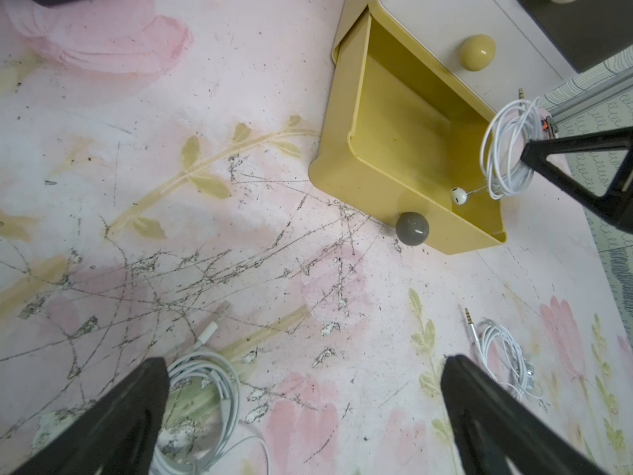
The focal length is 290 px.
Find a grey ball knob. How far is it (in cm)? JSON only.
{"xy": [413, 226], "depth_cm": 25.7}
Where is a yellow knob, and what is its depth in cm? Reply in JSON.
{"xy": [480, 45], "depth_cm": 25.9}
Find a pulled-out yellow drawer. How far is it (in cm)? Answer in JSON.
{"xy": [402, 130], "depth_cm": 34.9}
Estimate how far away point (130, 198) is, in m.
0.18
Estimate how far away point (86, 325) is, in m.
0.15
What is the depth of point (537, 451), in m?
0.06
